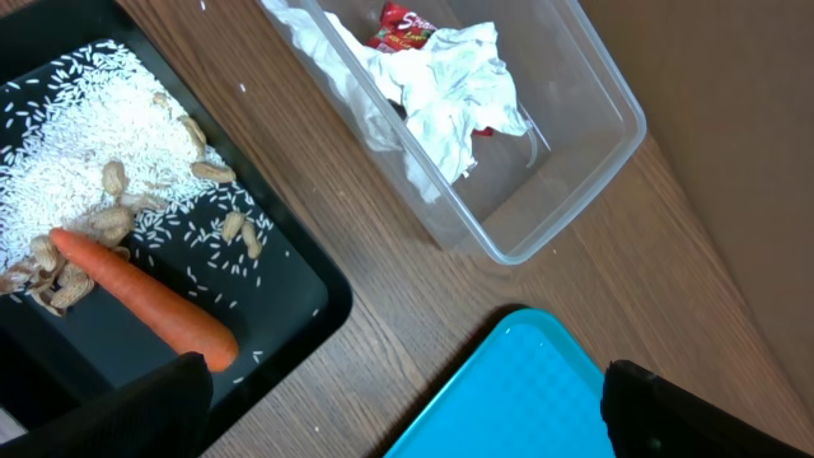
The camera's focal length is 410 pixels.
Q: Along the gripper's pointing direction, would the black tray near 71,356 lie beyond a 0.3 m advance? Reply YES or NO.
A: NO
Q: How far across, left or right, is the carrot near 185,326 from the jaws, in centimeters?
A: Left by 14.3 cm
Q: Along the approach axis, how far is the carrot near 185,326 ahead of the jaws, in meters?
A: Roughly 0.139 m
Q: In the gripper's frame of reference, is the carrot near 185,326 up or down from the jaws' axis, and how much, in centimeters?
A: Down by 9.9 cm
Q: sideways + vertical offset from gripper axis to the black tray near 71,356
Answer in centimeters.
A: Left by 21.7 cm / down by 11.7 cm
